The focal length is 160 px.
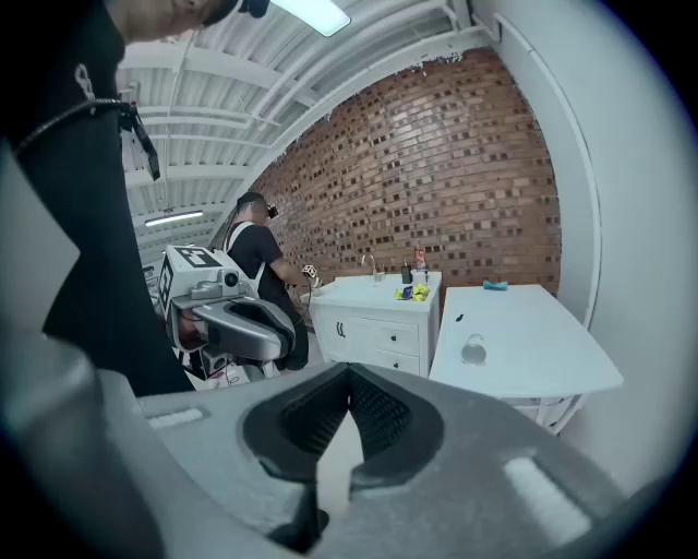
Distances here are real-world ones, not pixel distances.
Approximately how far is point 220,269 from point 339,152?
5.189 ft

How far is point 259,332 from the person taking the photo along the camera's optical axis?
13.5 cm

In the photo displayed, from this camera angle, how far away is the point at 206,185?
91.67 inches

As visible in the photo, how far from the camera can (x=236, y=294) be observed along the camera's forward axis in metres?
0.20

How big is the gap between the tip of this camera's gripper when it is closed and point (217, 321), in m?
0.12

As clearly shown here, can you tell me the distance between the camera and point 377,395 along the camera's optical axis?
7.7 cm

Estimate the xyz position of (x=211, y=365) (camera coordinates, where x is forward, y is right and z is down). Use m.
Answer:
(0.153, -0.169, 0.103)

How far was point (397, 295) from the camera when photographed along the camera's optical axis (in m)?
0.95

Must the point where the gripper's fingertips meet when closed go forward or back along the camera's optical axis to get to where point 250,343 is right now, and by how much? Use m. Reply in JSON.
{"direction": "forward", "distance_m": 0.025}

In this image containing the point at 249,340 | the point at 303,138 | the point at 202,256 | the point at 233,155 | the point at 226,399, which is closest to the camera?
the point at 226,399

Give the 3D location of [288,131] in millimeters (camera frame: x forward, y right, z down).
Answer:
(1394, -676, -1625)

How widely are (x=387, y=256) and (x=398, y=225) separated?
0.26 meters

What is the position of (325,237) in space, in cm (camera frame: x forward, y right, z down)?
(167.2, -25.5, -43.8)

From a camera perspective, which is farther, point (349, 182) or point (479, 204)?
point (349, 182)

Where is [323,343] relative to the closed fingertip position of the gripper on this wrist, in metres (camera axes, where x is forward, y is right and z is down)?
(1.326, -0.235, 0.521)

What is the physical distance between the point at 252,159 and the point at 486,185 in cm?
319.3

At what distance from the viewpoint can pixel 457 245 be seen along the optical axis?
1004 mm

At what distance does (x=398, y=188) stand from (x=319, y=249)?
3.368 feet

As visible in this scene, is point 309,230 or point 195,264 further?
point 309,230

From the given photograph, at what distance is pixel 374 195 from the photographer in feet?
4.08

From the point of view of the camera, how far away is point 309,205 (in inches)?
66.15

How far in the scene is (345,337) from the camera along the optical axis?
1.23m

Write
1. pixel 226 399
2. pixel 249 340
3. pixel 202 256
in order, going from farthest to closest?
pixel 202 256 → pixel 249 340 → pixel 226 399

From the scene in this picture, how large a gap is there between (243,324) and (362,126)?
1638mm

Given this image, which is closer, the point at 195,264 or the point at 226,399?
the point at 226,399

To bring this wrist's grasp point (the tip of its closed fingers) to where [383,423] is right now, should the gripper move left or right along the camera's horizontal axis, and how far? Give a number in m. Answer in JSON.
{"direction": "right", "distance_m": 0.024}

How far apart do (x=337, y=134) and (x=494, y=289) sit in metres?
1.75
